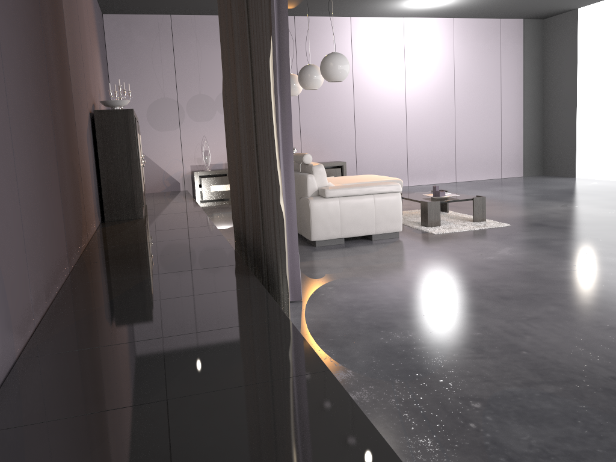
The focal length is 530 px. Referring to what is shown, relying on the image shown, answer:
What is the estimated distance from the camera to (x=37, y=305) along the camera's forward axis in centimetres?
229

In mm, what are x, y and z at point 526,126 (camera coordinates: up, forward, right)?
(1523, 10400, 4268)

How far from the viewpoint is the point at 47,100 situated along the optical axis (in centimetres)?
294

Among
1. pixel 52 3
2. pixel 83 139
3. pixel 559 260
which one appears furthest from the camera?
pixel 83 139

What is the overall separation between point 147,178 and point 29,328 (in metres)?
6.59

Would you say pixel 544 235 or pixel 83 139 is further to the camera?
pixel 544 235

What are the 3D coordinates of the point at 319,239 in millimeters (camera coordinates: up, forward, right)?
(-319, 4927, 103)

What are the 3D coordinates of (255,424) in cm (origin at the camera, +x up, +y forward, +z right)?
(-57, 138, -14)

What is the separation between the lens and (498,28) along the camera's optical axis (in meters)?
9.96

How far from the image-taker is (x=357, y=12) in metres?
8.81

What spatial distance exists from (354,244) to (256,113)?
2147 mm

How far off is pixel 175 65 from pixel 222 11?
4522 millimetres

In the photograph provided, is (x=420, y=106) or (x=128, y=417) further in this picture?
(x=420, y=106)

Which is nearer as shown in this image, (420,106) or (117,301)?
(117,301)

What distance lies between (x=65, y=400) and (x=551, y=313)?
2.45 m

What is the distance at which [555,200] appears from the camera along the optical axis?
7145 millimetres

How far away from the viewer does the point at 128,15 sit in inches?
320

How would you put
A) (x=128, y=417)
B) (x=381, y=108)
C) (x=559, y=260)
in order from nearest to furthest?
(x=128, y=417) < (x=559, y=260) < (x=381, y=108)

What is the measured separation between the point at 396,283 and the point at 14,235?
2.41m

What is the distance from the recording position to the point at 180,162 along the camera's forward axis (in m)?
8.60

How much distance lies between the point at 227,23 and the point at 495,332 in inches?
112

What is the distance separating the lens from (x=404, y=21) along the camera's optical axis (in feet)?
30.9

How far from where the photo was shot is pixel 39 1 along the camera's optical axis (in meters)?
2.97
